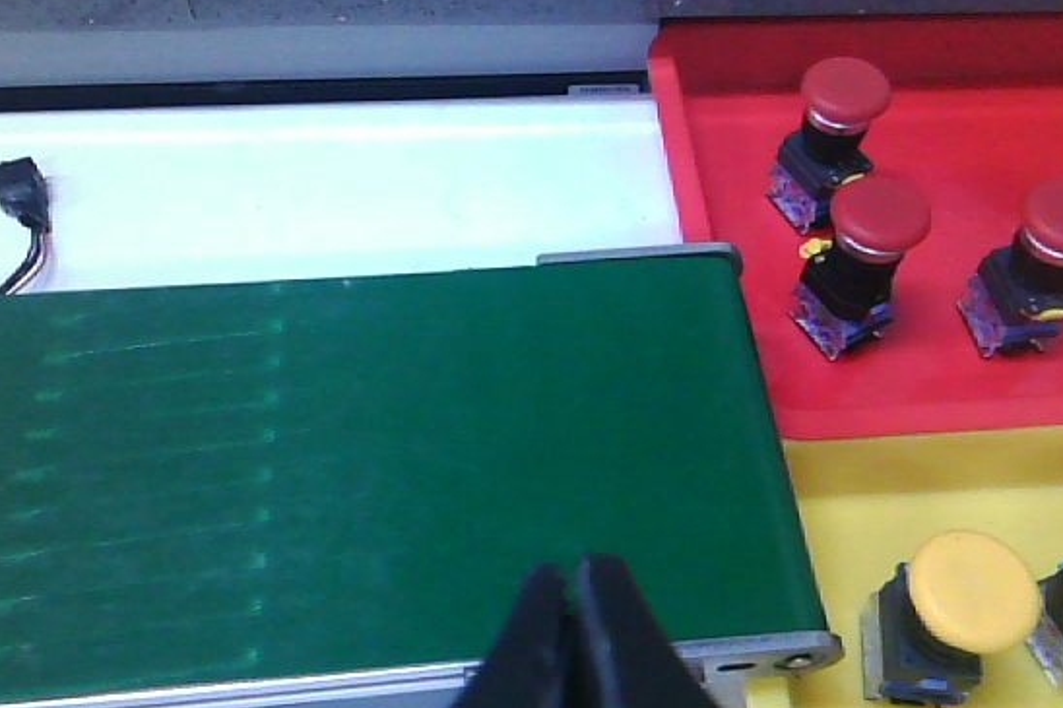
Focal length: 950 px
In the depth comparison of the red tray and the red button at (842, 88), the closer one is the red button.
The span of the red button at (842, 88) from edge to edge is 3.6 centimetres.
The straight-line distance between the yellow button at (972, 590) and the red tray at (1007, 101) is 33.9 centimetres.
